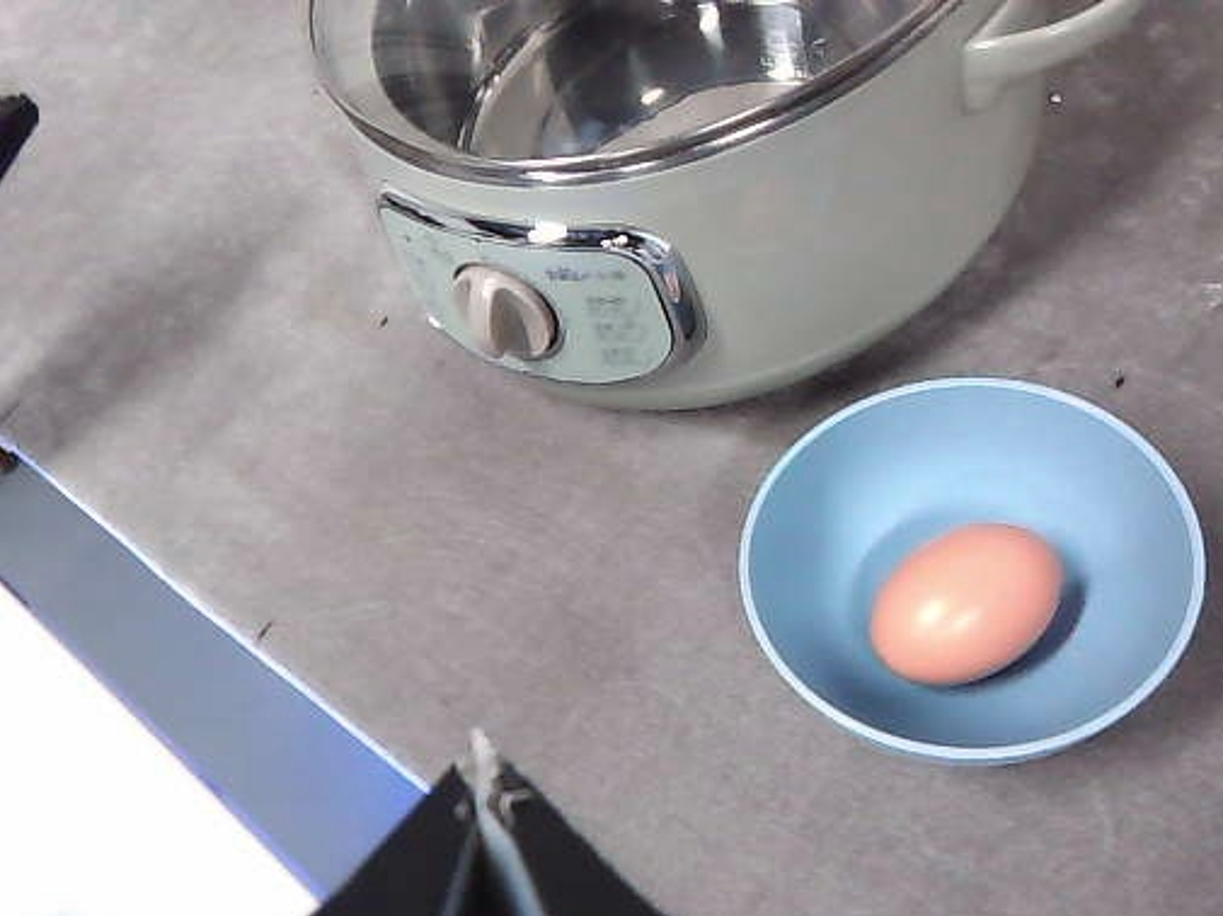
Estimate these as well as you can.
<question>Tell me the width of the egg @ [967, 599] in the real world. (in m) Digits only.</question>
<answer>0.058</answer>
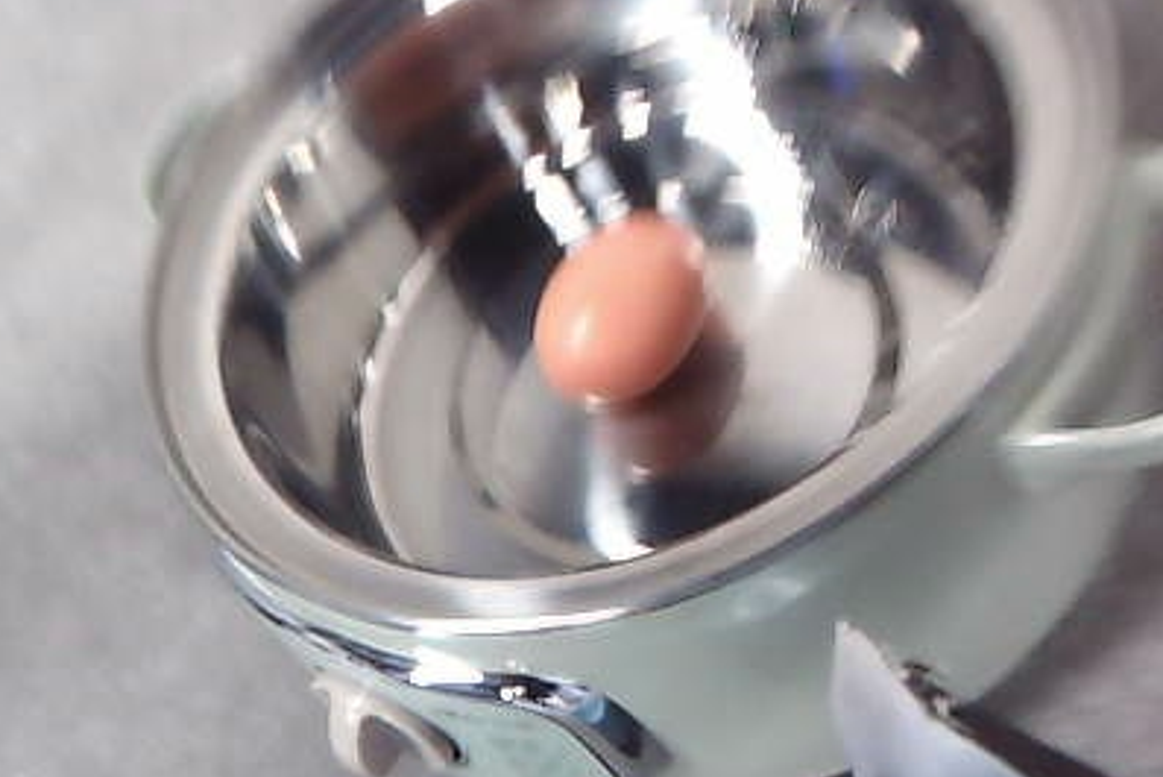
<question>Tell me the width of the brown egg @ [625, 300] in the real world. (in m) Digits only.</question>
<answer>0.044</answer>
